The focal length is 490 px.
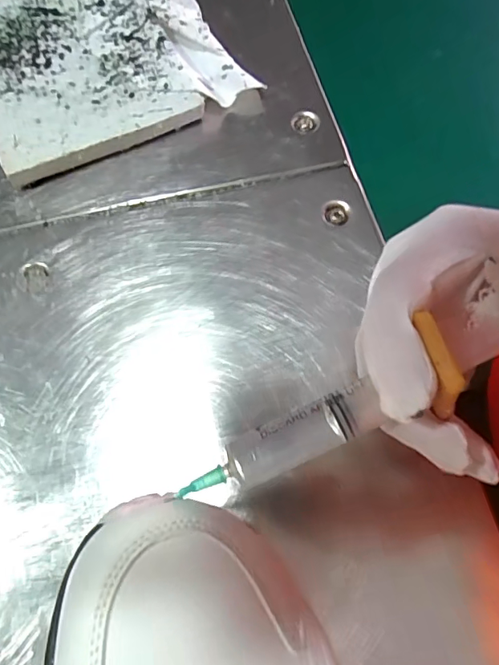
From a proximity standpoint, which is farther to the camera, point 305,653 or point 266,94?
point 266,94

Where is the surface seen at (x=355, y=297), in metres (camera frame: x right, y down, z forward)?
(0.058, -0.020, 0.272)

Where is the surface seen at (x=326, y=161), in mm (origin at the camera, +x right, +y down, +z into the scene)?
(49, -109, 310)

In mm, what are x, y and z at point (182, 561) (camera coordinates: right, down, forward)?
(-21, 71, 158)

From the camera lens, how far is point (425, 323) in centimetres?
15.4

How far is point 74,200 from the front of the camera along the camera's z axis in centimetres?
29.5

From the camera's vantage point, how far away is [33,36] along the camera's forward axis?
31.9 centimetres

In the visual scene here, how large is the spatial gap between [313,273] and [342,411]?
0.130 m

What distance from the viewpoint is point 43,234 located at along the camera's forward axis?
0.941ft

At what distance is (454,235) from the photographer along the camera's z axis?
18.2 cm

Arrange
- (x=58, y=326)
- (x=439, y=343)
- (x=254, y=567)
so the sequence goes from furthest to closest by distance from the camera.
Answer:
(x=58, y=326) → (x=254, y=567) → (x=439, y=343)

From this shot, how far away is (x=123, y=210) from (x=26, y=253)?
6.3 cm

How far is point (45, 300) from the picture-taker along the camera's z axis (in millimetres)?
274

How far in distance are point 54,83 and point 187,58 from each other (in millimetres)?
88

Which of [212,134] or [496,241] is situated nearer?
[496,241]

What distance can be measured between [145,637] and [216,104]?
29.0 centimetres

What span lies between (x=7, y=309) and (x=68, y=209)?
70 mm

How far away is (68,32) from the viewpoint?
1.057 ft

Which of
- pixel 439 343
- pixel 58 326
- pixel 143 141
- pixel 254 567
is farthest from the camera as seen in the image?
pixel 143 141

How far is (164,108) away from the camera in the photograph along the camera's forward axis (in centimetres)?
29.9

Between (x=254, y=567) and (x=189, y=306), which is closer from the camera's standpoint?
(x=254, y=567)

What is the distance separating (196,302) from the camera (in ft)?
0.906

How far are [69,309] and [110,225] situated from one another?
0.056 metres
